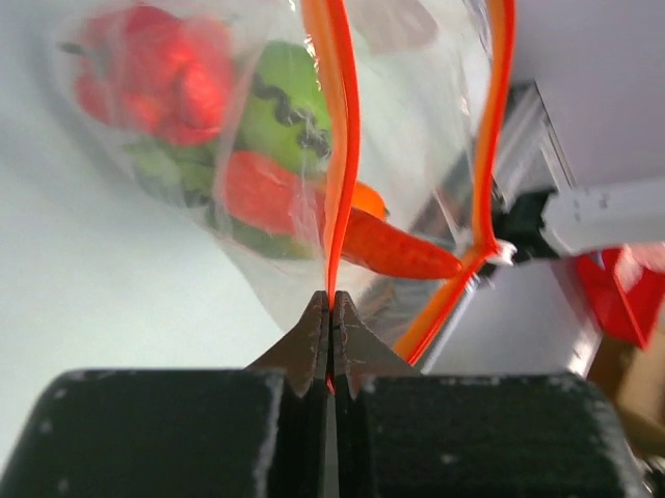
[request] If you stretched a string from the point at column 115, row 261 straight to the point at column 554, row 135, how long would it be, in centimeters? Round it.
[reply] 76 cm
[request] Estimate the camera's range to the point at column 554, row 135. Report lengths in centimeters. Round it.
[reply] 75 cm
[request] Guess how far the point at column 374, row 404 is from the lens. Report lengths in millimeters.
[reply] 33 mm
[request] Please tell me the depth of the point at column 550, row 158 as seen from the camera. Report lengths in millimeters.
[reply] 753 mm
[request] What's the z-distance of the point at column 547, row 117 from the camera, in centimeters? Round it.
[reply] 74 cm
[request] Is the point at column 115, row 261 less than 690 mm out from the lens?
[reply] Yes
